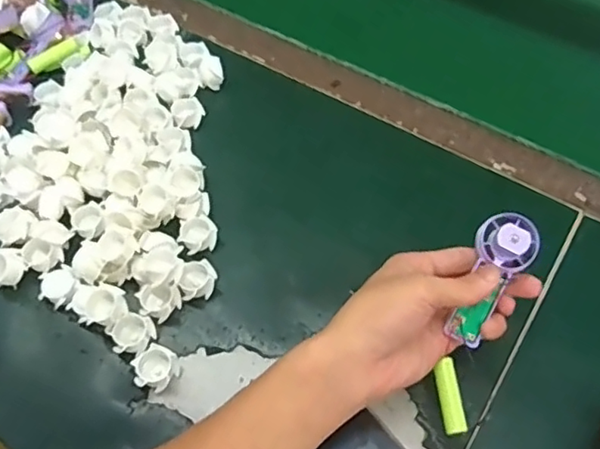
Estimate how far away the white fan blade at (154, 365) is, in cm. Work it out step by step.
Edges: (168, 348), (140, 387)
True size ≈ 3.5 cm
Size in the image = √((168 - 140)² + (387 - 348)²) = 48 px
Focal length ≈ 590 px
Depth = focal length × true size / size in the image = 590 × 3.5 / 48 = 43.0 cm
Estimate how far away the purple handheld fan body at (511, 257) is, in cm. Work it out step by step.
Edges: (526, 217), (448, 335)
True size ≈ 9.5 cm
Size in the image = √((526 - 448)² + (335 - 217)²) = 141 px
Depth = focal length × true size / size in the image = 590 × 9.5 / 141 = 39.8 cm
